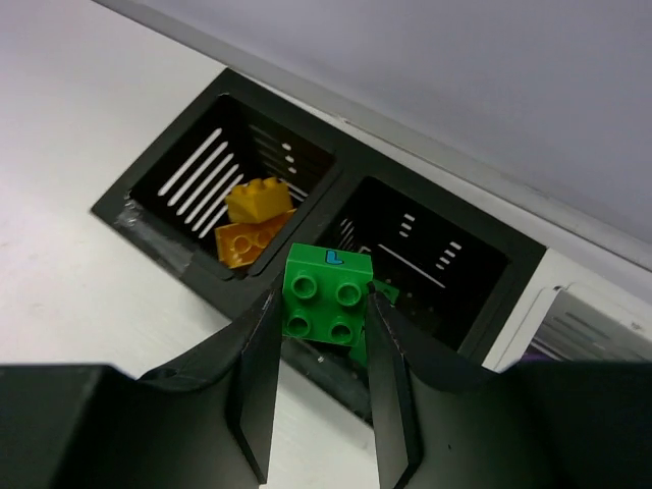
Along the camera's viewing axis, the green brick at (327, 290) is 0.143 metres out.
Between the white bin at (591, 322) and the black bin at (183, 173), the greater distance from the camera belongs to the black bin.
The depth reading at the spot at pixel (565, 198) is 0.331 metres.
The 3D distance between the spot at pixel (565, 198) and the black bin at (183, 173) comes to 0.300 metres.
